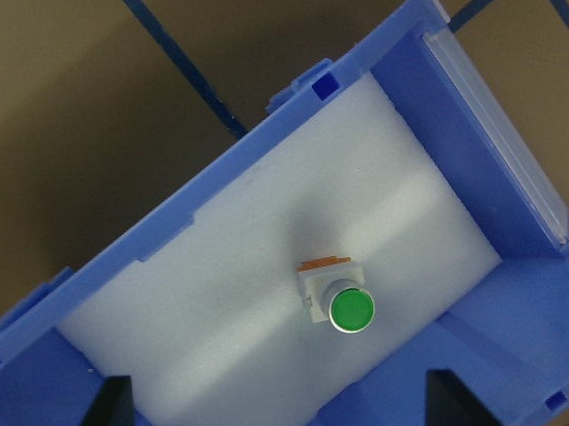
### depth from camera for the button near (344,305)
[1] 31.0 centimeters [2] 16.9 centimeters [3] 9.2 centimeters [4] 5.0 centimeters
[1]

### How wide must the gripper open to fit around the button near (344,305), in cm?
2.9 centimeters

